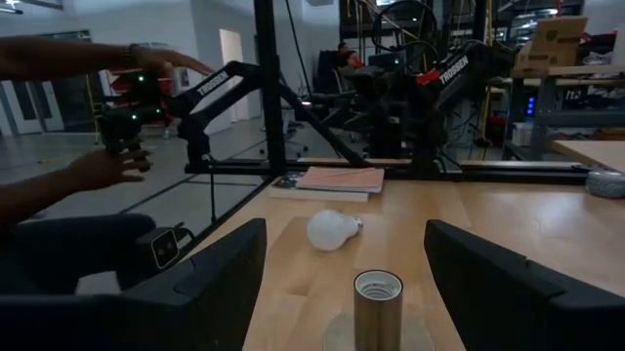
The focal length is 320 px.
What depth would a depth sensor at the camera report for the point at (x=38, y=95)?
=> 452.2cm from the camera.
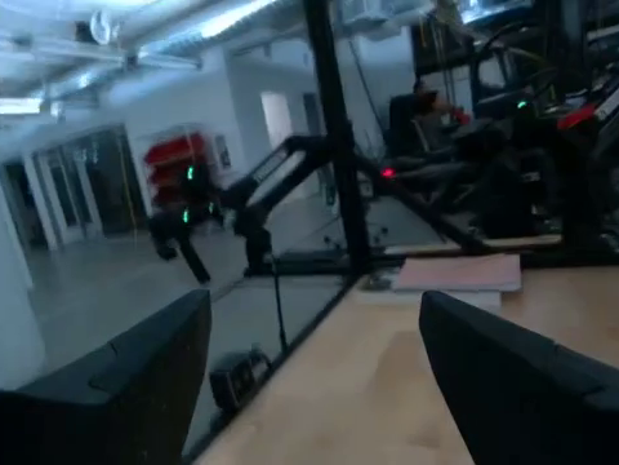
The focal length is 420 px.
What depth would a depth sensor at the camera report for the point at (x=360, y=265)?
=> 82.6cm from the camera.
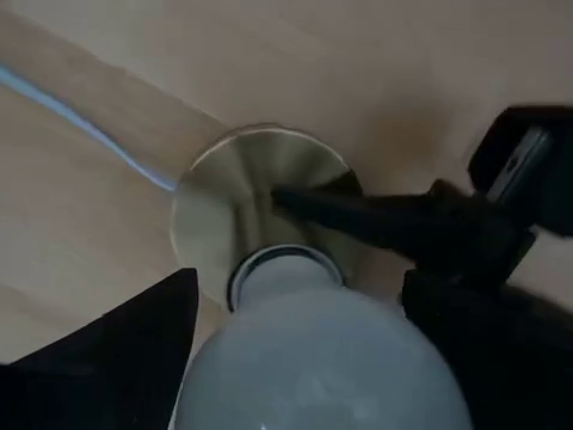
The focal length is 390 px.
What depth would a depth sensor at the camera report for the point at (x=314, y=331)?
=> 7.5cm from the camera.
